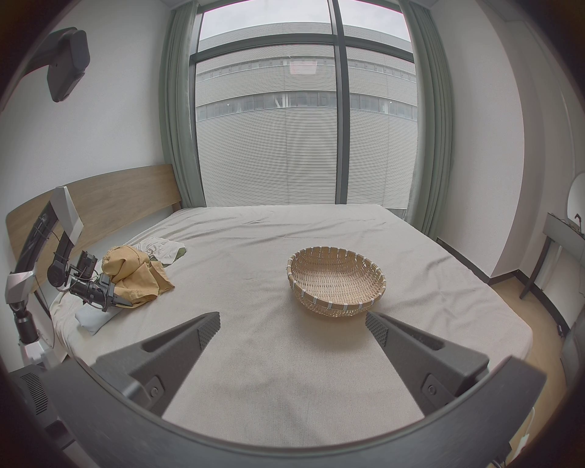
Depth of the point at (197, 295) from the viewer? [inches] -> It's 17.1 inches away.
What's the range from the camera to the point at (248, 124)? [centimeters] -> Roughly 124.4 centimeters from the viewpoint.
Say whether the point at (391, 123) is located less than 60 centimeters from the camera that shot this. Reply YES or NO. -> NO
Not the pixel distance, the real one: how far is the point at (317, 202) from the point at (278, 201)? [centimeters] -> It's about 38.7 centimeters.
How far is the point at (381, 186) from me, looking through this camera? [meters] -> 1.327 meters, roughly.
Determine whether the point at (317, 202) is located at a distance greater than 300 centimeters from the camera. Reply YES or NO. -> NO
